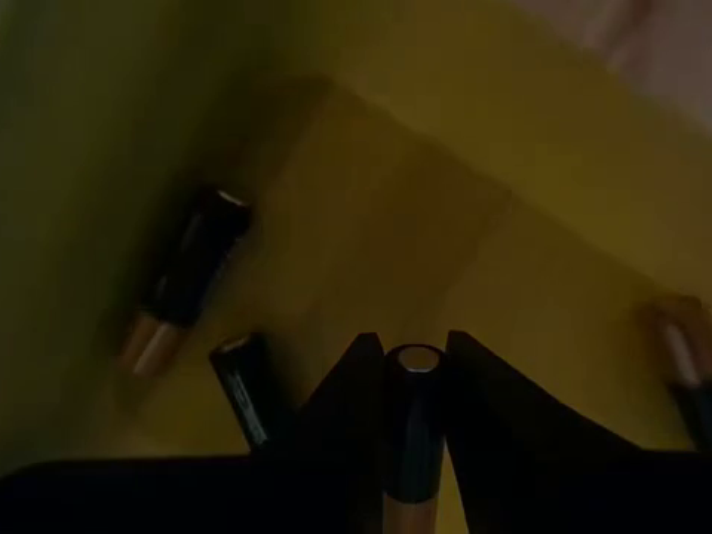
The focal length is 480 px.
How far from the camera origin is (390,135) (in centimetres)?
11.5

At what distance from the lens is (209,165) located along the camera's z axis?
117 millimetres

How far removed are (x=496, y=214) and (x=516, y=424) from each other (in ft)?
0.209

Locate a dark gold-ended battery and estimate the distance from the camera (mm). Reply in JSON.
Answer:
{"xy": [413, 416], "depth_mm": 89}

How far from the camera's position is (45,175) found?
7.6 centimetres

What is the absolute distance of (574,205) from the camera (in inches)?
4.48

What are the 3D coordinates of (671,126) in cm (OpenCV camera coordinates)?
(7.3, -3.3, 10.8)

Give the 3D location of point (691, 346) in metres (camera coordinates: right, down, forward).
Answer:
(0.078, 0.018, 0.107)

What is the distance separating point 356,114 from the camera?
0.378 ft

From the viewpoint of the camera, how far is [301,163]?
0.119 m

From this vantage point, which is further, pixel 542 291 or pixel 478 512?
pixel 542 291

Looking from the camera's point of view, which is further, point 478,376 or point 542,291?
point 542,291

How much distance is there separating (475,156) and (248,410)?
8.4 centimetres

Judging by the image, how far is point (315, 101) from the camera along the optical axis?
0.116 meters

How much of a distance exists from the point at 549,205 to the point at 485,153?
20 mm

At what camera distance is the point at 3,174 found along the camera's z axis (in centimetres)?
6.9
